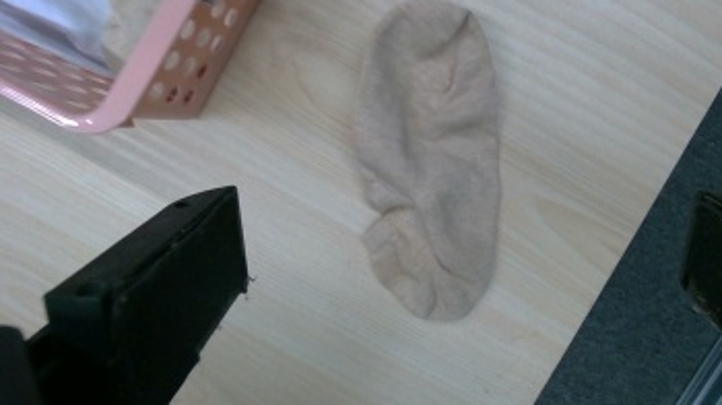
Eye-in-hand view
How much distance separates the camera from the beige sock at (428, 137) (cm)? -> The depth is 24.6 centimetres.
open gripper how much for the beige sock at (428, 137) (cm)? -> Just about 7.6 centimetres.
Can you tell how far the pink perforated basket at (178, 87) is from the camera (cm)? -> Depth: 20.6 centimetres.
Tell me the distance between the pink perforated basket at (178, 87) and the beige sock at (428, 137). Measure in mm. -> ~124 millimetres
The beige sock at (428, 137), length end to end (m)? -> I'd guess 0.173 metres.
